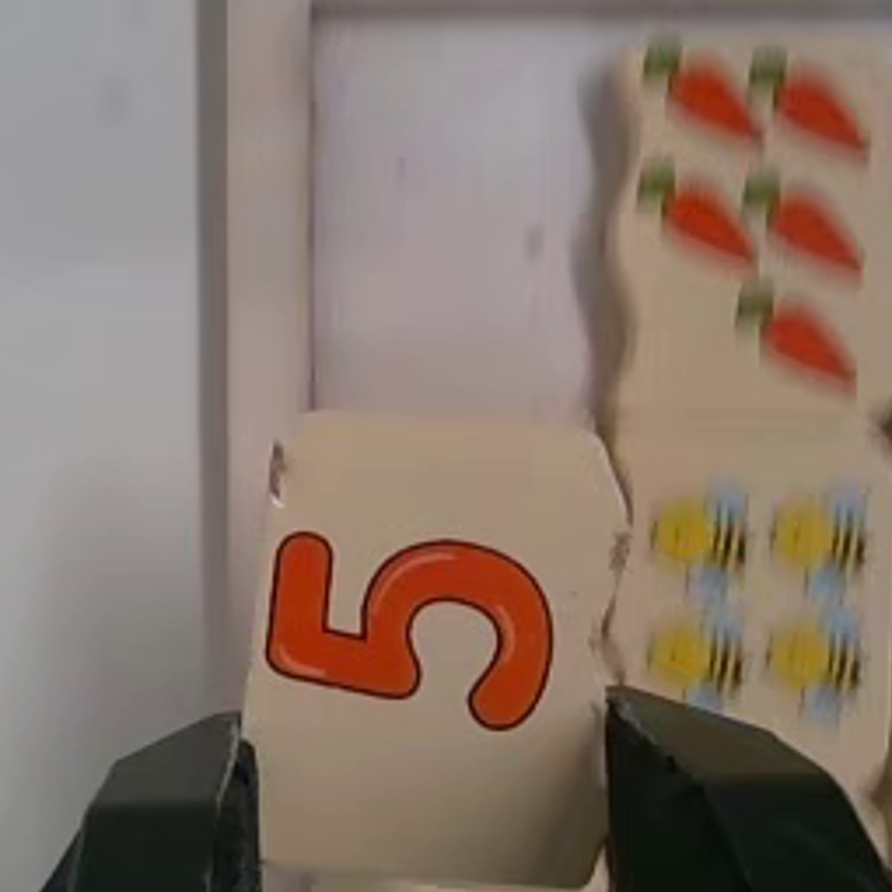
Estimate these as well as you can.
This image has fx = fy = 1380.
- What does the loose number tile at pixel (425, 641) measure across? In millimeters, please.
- 25 millimetres.
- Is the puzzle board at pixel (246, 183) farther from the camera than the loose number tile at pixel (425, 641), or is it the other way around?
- The puzzle board.
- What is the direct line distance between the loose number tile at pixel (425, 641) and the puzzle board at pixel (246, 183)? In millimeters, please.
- 57 millimetres.
